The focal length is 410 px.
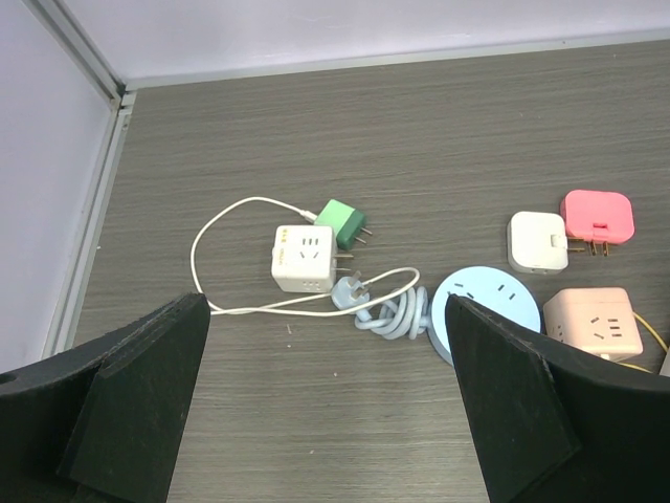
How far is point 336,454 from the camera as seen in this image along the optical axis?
374 mm

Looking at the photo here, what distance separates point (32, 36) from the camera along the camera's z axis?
0.50 meters

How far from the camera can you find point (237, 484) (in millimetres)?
373

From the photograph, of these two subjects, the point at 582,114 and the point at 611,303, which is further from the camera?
the point at 582,114

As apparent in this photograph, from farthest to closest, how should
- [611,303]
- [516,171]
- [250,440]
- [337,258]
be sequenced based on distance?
[516,171]
[337,258]
[250,440]
[611,303]

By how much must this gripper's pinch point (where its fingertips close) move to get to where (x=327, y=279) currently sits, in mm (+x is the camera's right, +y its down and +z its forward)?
(-5, 6, 245)

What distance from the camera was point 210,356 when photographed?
0.42m

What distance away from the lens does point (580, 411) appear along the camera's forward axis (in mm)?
69

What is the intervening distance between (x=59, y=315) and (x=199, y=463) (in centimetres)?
26.4

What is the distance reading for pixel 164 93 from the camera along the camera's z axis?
59.2 centimetres

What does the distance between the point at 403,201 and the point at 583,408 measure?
417 millimetres

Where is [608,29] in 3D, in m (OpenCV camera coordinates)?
(0.375, -0.307, 0.558)

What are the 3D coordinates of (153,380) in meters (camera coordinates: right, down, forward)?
(-0.046, 0.032, 0.104)

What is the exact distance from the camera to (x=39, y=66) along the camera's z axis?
0.51 metres

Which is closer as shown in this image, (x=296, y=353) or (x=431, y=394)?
(x=431, y=394)

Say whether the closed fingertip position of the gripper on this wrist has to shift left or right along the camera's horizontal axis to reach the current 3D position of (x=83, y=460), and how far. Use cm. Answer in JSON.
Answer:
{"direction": "left", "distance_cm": 4.3}

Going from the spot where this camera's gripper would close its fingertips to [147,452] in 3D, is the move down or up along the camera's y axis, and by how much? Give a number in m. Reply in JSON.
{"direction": "down", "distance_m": 0.031}

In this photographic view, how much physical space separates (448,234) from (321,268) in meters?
0.15

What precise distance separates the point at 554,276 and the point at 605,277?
0.05 m

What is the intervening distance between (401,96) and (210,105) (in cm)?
26.3

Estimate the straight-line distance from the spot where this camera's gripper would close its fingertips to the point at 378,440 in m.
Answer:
0.28

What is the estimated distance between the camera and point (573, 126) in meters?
0.49

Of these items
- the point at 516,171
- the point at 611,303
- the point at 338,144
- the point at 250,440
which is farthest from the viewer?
the point at 338,144

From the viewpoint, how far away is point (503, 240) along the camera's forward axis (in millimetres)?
442

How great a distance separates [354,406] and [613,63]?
538mm

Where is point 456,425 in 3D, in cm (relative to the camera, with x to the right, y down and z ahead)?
(11.0, 15.7, 37.3)

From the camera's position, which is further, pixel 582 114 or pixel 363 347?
pixel 582 114
